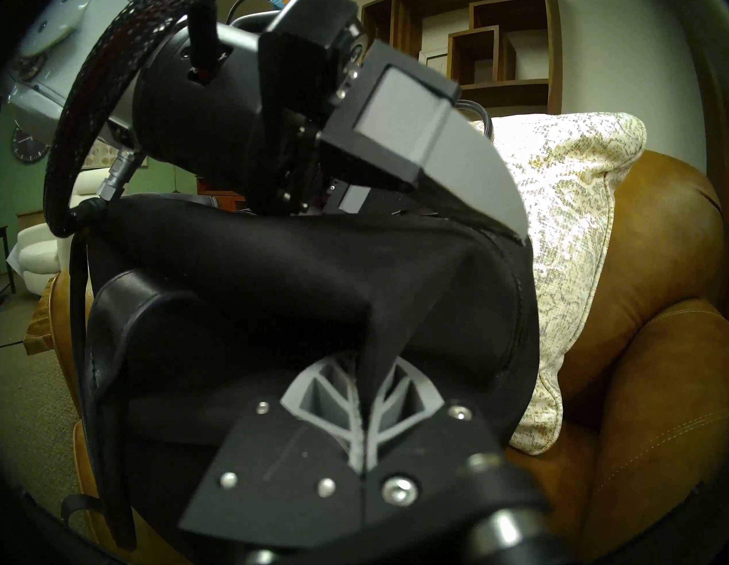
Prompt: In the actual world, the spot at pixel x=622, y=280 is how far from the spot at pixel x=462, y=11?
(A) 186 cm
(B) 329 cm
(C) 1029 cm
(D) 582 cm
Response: (A) 186 cm

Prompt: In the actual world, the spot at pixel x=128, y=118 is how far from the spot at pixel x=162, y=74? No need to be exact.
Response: 3 cm

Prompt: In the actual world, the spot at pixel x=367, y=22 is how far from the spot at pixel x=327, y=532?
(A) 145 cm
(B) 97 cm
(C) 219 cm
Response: (C) 219 cm

